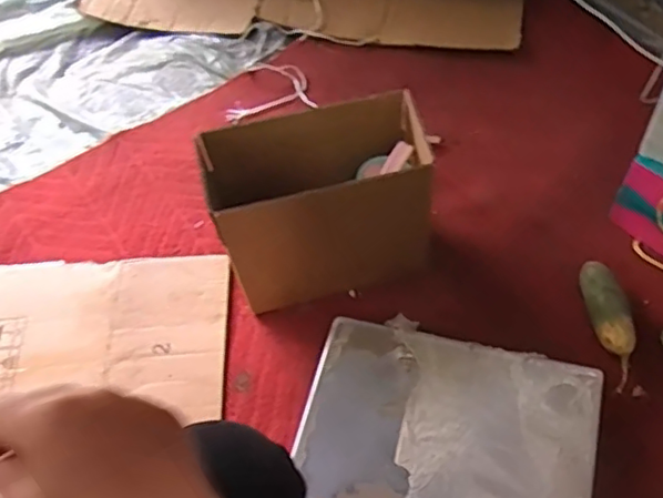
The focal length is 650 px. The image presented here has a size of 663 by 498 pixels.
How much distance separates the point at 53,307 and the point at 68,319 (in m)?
0.03

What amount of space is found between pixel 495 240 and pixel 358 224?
283 millimetres

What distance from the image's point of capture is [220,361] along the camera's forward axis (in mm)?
913

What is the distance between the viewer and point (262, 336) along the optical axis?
0.93 metres

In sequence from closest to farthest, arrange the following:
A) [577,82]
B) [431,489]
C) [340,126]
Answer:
[431,489] → [340,126] → [577,82]

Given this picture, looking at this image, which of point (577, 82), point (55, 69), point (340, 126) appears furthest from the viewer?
point (55, 69)

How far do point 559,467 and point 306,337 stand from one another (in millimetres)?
396

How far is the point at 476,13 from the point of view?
1243 mm

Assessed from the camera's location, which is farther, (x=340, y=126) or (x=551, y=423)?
(x=340, y=126)

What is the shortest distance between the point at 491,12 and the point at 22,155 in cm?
88.5

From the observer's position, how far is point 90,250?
1.07 m

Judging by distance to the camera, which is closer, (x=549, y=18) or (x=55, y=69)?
(x=549, y=18)

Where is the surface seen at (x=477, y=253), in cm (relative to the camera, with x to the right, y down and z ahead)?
(23.3, 0.9, 100.7)

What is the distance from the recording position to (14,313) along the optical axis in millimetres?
1000

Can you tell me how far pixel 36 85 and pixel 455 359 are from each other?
0.99 meters

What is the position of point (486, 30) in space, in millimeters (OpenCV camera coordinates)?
(294, -403, 1227)

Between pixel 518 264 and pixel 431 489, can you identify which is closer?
pixel 431 489

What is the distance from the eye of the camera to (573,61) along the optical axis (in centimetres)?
112.3

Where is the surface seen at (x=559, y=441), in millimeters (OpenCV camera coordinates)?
(258, 218, 689)

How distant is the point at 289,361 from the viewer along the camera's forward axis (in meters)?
0.91

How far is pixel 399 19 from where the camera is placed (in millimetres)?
1271

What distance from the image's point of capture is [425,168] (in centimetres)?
77.5

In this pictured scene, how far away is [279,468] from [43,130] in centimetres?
100.9
